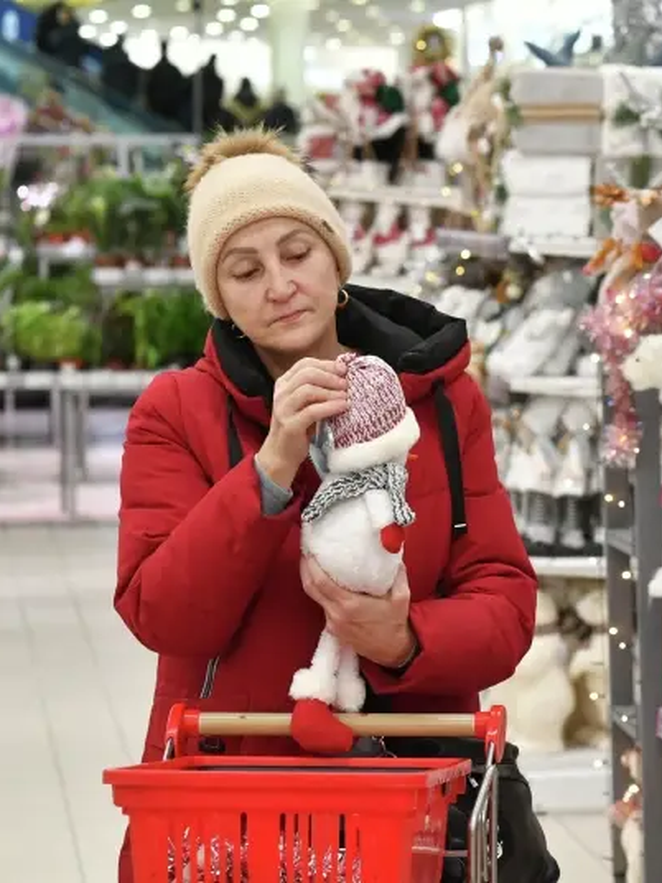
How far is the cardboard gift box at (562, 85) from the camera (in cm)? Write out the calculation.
Edges: (509, 87), (603, 86)
True size ≈ 26.2 cm
Apparent size = √((603 − 509)² + (87 − 86)²) = 94 px
Focal length ≈ 2270 px
Distance = focal length × true size / apparent size = 2270 × 26.2 / 94 = 632.7 cm
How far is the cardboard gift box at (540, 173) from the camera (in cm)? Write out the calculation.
Edges: (501, 172), (591, 177)
True size ≈ 25.2 cm
Apparent size = √((591 − 501)² + (177 − 172)²) = 90 px
Distance = focal length × true size / apparent size = 2270 × 25.2 / 90 = 635.6 cm
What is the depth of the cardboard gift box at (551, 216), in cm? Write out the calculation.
Edges: (501, 216), (591, 216)
True size ≈ 25.0 cm
Apparent size = 591 − 501 = 90 px
Distance = focal length × true size / apparent size = 2270 × 25.0 / 90 = 630.6 cm
